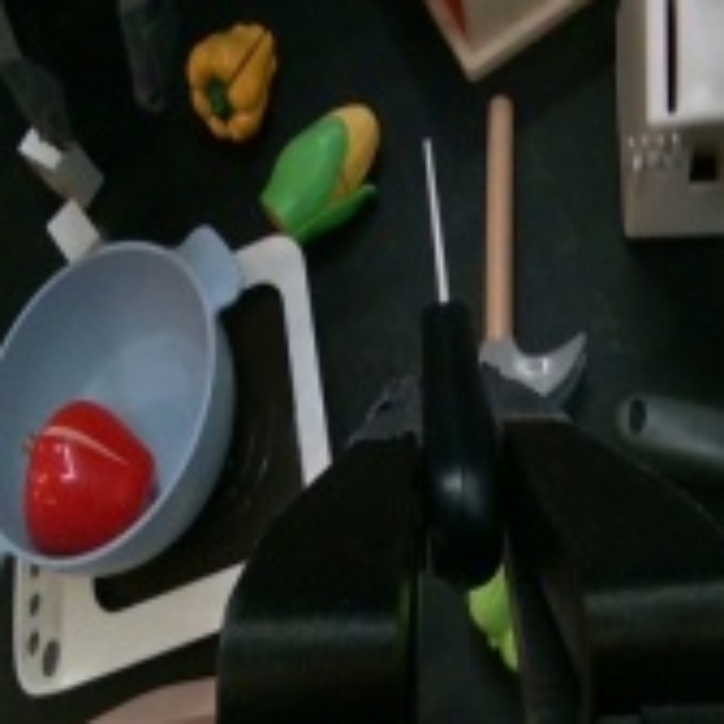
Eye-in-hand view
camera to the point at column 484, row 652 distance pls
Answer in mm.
313
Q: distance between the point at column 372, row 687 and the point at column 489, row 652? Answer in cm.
26.7
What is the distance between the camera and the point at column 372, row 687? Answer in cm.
6.3
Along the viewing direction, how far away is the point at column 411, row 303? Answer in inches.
15.0
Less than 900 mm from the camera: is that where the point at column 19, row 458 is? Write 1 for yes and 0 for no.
1
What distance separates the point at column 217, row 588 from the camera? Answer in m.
0.344
